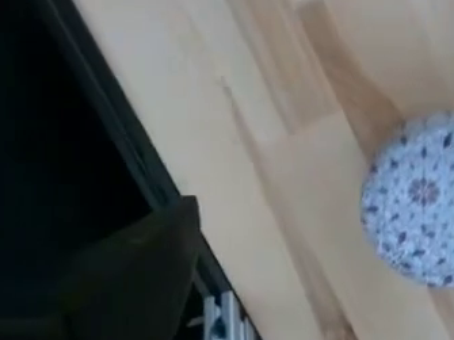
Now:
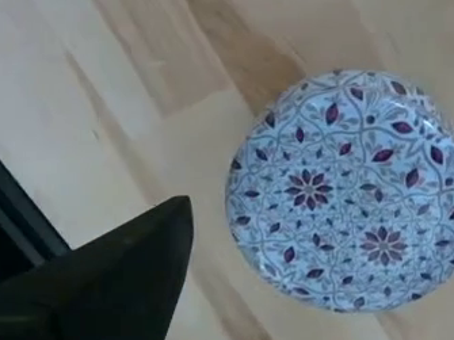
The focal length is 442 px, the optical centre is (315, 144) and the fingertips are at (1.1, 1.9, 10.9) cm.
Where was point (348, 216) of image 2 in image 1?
[449, 213]
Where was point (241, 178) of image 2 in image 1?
[376, 179]
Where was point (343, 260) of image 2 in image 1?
[441, 245]
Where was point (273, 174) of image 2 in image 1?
[400, 178]
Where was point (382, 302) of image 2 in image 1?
out of view
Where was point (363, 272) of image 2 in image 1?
out of view
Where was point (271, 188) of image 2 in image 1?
[397, 188]
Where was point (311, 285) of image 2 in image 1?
[414, 262]
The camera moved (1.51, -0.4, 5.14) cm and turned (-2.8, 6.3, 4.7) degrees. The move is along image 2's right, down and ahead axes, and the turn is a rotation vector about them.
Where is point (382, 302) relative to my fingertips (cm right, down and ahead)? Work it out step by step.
Same point in image 1: out of view, so can't triangulate
Estimated depth ~ 10.8 cm
Right of the camera = (x - centre x) * depth / focal length = (382 - 315) * 10.8 / 442 = 1.6 cm
Down from the camera = (y - centre y) * depth / focal length = (302 - 144) * 10.8 / 442 = 3.9 cm
From the fingertips = (right, down, depth) - fingertips = (1.6, 3.9, 10.8) - (1.1, 1.9, 10.9) = (0.5, 2.0, -0.1) cm
Between the fingers? no
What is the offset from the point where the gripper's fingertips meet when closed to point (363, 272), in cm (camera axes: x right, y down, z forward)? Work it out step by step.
Same point in image 1: out of view, so can't triangulate
Estimated depth ~ 10.5 cm
Right of the camera = (x - centre x) * depth / focal length = (363 - 315) * 10.5 / 442 = 1.1 cm
Down from the camera = (y - centre y) * depth / focal length = (272 - 144) * 10.5 / 442 = 3.0 cm
From the fingertips = (right, down, depth) - fingertips = (1.1, 3.0, 10.5) - (1.1, 1.9, 10.9) = (0.0, 1.1, -0.4) cm
Between the fingers? yes
